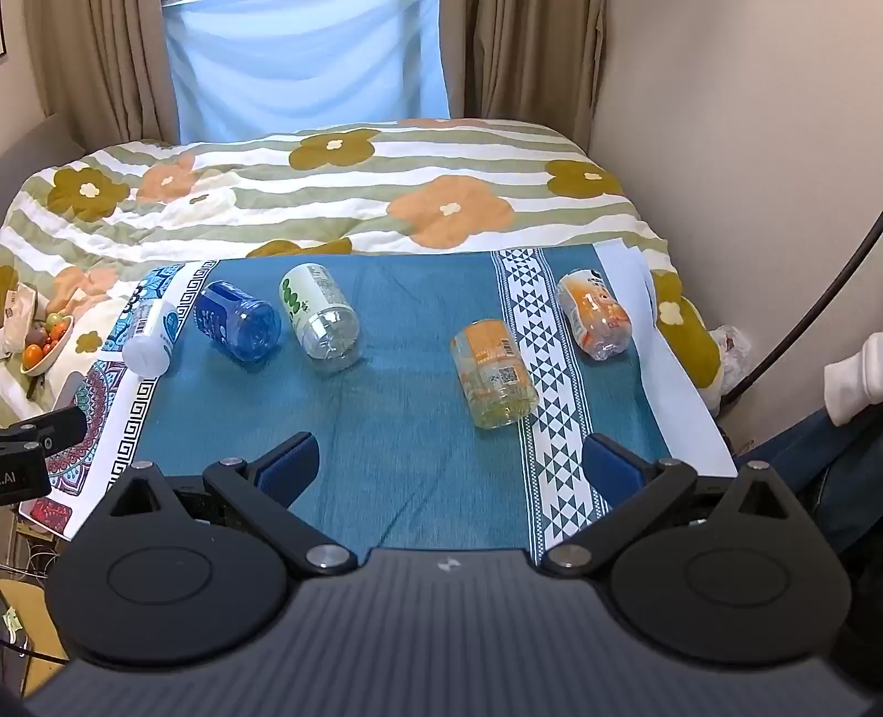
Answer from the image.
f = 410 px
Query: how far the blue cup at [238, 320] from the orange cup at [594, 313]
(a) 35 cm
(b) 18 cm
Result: a
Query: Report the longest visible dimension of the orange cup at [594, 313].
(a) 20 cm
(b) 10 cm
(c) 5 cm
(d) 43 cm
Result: b
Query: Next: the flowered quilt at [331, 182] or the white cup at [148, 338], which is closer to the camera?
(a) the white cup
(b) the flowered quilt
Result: a
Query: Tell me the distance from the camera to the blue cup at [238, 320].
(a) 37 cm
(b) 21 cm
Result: a
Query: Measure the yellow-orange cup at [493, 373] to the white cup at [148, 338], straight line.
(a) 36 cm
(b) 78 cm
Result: a
